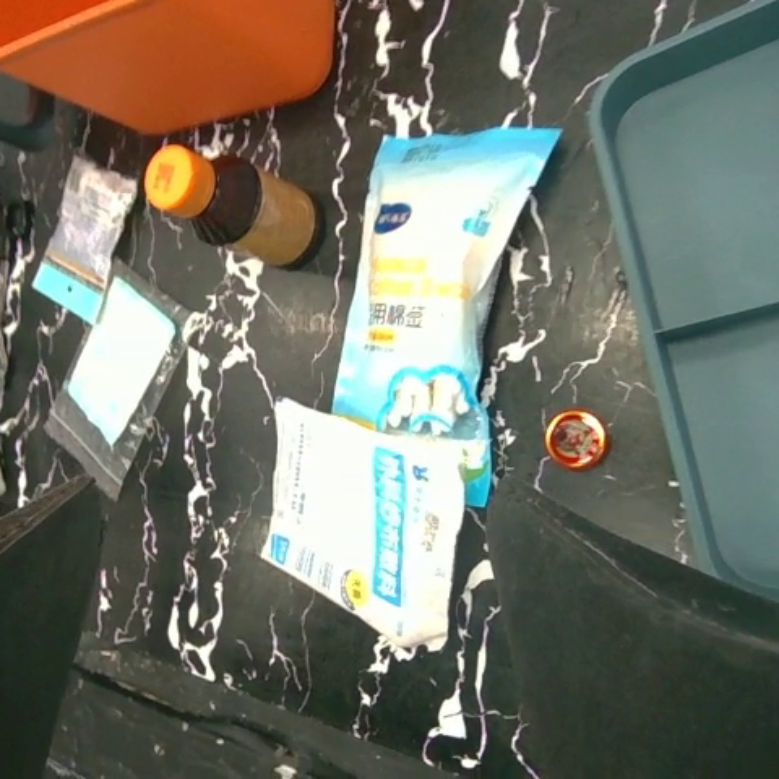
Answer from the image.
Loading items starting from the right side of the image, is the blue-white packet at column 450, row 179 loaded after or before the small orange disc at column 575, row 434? After
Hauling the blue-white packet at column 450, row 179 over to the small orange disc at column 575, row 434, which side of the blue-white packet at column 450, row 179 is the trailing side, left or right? Left
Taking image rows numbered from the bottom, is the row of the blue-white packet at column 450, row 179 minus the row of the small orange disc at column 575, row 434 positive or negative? Positive
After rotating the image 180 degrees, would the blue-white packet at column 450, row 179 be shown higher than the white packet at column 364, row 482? No
